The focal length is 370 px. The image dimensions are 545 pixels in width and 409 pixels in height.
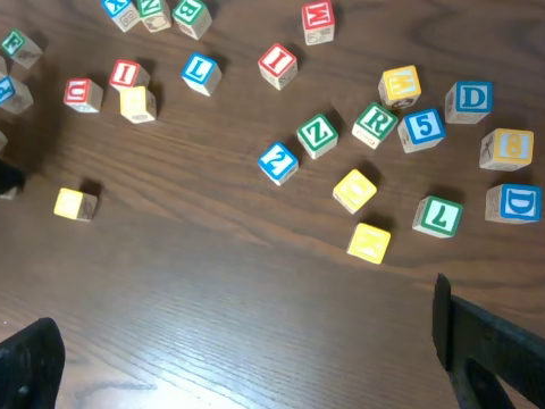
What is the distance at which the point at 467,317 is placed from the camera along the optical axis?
86mm

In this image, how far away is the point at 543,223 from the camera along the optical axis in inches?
14.42

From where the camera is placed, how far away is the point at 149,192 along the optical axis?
0.413 m

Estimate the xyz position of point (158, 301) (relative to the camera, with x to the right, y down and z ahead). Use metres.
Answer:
(-0.126, 0.107, 0.395)

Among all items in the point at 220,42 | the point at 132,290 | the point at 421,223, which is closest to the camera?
the point at 421,223

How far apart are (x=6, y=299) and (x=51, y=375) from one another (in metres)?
0.432

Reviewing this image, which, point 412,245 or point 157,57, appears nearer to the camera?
point 412,245

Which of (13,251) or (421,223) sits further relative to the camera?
(13,251)

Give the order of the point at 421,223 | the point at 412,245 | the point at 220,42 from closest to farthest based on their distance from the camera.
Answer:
the point at 421,223
the point at 412,245
the point at 220,42

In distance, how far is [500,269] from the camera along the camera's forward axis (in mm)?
364

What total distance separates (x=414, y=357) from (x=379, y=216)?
0.448 ft

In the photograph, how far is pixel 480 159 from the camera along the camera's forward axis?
37.7 cm

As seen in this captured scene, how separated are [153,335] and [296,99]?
302mm

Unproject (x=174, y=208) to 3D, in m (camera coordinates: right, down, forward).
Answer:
(-0.111, 0.004, 0.407)

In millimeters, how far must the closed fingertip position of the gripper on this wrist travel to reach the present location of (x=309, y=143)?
294

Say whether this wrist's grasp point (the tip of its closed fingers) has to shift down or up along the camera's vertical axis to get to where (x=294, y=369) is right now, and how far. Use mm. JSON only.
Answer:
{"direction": "down", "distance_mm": 130}

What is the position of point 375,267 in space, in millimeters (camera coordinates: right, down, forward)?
(100, 62, 376)

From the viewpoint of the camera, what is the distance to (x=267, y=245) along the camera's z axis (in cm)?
39.0

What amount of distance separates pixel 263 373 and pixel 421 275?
18.3cm

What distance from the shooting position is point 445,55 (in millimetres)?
398

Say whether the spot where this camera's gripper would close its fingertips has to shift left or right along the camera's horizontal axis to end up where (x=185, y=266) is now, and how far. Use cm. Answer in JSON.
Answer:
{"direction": "left", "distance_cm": 8.6}

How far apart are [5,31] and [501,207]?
63.2cm

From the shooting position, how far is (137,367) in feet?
1.271

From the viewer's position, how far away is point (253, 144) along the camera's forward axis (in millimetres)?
407

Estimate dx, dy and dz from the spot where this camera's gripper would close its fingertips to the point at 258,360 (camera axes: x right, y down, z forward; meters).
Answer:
(-0.005, 0.125, 0.281)

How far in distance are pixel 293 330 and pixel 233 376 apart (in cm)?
7.9
